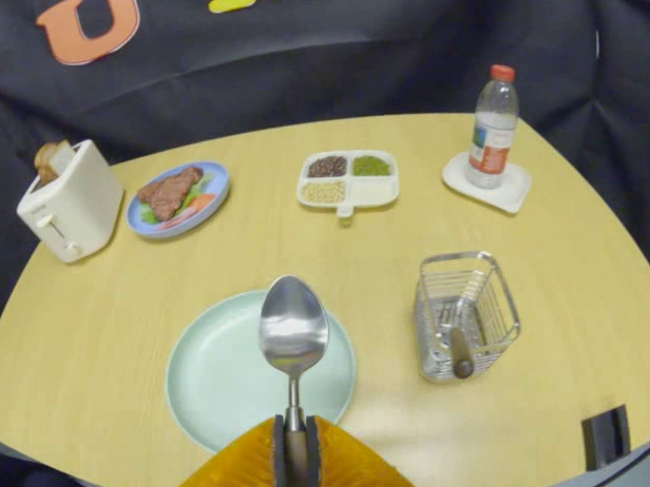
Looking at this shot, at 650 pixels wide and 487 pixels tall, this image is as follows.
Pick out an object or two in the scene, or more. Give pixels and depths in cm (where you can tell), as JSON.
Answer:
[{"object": "spoon", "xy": [293, 335], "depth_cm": 15.5}, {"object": "white divided tray", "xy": [350, 179], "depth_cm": 52.6}, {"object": "water bottle", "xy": [493, 128]}, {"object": "blue plate", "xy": [154, 229], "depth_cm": 49.6}, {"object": "wire cutlery holder", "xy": [465, 314]}, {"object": "pale green plate", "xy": [215, 383], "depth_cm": 31.3}]

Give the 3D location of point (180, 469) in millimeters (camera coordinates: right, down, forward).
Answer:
(-145, 260, 246)

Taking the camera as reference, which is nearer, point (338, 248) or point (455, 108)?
point (338, 248)

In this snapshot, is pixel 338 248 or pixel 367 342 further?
pixel 338 248

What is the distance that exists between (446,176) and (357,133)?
0.249 meters

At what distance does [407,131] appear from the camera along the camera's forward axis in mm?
665

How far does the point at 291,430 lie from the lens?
11.9 cm

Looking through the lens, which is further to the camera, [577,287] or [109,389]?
[577,287]

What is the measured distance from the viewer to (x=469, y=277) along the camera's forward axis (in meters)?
0.311

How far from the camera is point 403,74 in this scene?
75.8 centimetres

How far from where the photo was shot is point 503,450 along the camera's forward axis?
0.744 feet

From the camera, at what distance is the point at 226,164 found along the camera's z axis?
0.644 m

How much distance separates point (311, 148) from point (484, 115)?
1.152 feet

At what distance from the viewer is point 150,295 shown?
42.2 centimetres

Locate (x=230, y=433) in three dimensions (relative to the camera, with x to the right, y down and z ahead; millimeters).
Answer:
(-90, 209, 270)

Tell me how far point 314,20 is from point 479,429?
910 mm

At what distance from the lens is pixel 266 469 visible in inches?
3.38

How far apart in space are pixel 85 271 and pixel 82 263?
3.1cm
